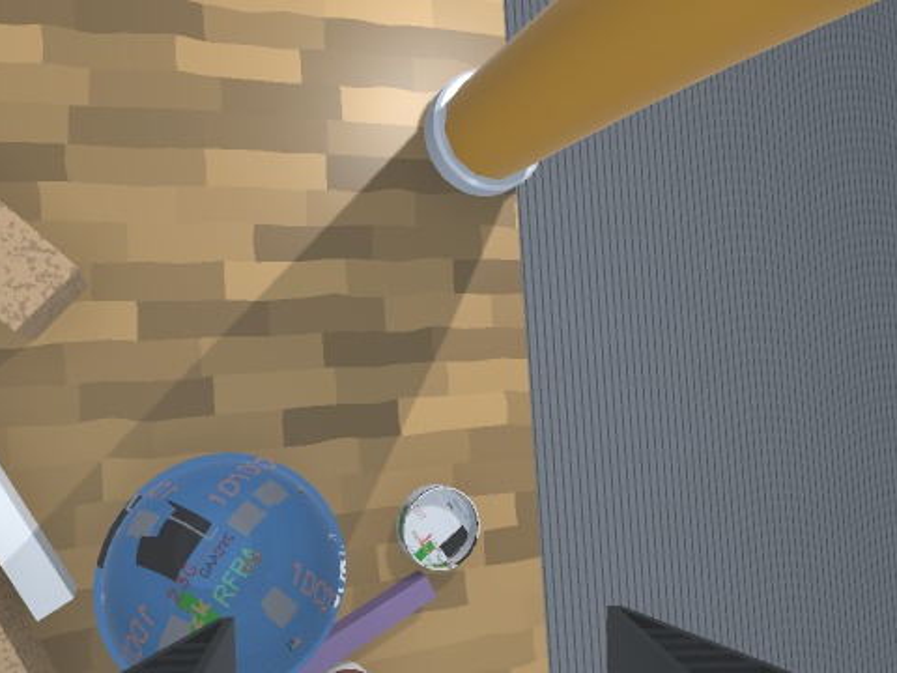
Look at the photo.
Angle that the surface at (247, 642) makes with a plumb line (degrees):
32°
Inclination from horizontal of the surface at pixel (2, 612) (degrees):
89°
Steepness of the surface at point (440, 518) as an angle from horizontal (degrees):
0°
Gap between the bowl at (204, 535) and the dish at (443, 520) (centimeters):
7 cm
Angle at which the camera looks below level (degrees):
66°
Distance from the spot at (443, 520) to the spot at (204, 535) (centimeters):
16 cm
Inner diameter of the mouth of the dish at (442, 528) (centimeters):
5 cm
